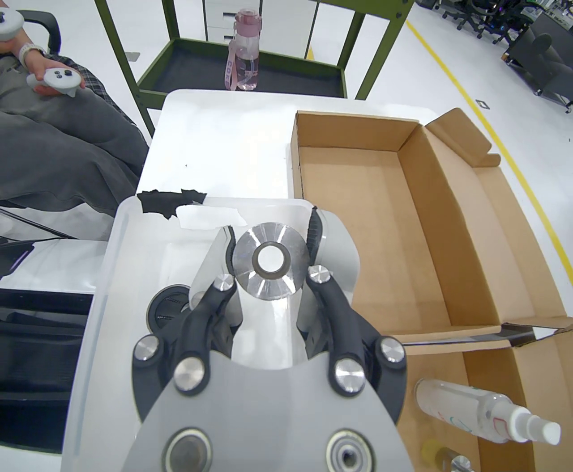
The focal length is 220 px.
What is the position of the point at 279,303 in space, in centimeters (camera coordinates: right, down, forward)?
(0.0, 9.8, 27.3)

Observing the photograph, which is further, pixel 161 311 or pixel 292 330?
pixel 292 330

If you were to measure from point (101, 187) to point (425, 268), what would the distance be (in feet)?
2.135

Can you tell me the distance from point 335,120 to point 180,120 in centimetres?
28.2

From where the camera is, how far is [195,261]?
0.938 ft

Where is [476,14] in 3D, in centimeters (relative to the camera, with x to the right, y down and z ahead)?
(276.8, -296.9, 252.4)

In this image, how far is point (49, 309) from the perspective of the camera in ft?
1.702

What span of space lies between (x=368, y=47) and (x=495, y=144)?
139.2cm

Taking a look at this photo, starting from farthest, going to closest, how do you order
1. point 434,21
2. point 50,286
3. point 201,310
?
1. point 434,21
2. point 50,286
3. point 201,310

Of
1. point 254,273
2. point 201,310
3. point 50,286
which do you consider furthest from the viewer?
point 50,286

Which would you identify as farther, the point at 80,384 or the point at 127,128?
the point at 127,128

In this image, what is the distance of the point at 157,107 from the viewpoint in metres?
0.645

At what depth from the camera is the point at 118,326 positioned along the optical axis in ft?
0.793

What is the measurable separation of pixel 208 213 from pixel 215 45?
0.872 meters

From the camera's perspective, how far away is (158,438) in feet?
0.147

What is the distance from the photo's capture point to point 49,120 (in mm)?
413

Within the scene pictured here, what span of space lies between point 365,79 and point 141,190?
55.2 cm

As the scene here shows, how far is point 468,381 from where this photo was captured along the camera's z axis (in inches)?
9.60

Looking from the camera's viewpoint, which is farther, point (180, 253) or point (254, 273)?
point (180, 253)

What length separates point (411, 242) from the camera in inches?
12.63

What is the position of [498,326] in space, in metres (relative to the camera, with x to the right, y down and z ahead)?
(0.239, 0.109, 0.211)

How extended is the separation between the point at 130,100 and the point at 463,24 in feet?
13.756

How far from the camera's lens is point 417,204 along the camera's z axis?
346 millimetres
